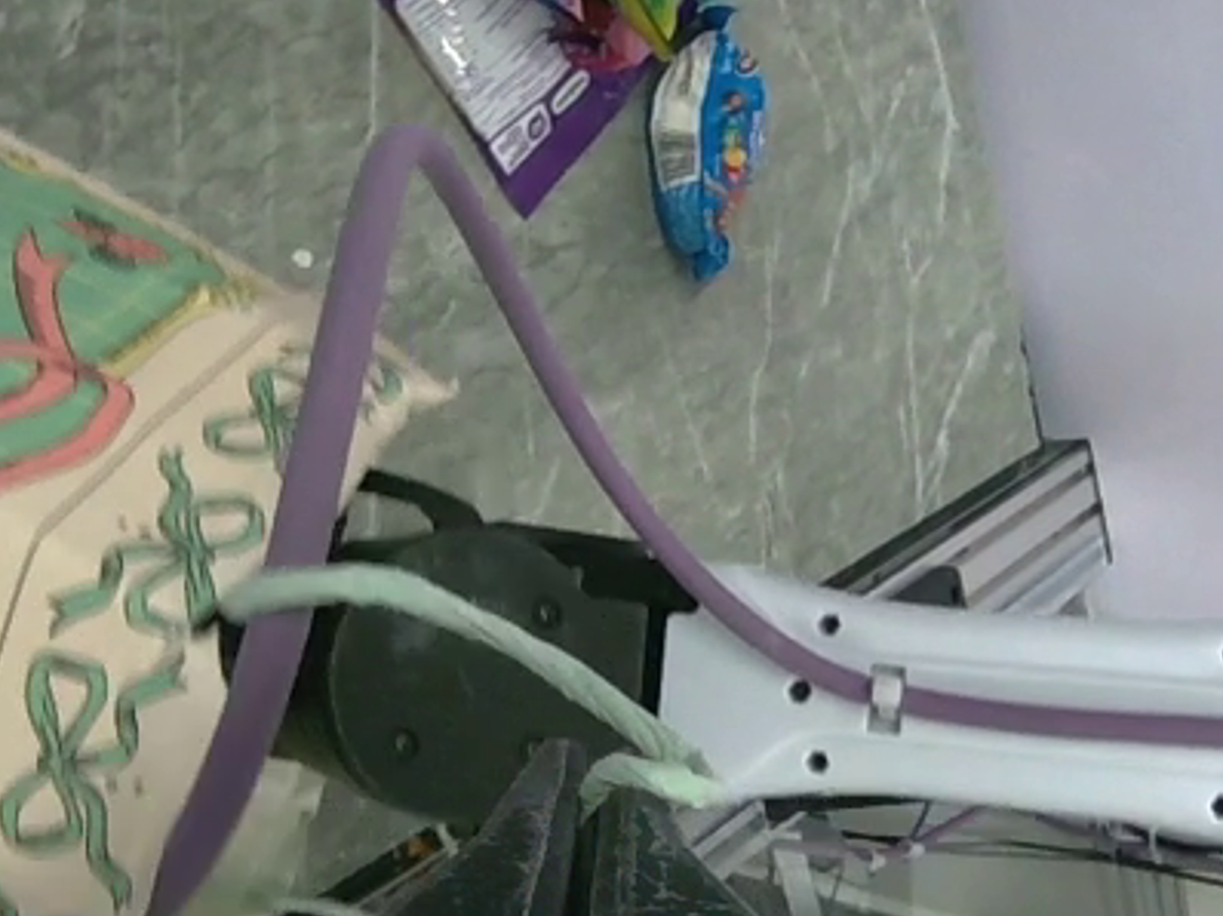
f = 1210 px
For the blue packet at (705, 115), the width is 5 centimetres.
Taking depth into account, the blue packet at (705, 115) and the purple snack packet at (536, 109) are 9 centimetres apart.
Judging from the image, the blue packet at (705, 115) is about 12 centimetres long.
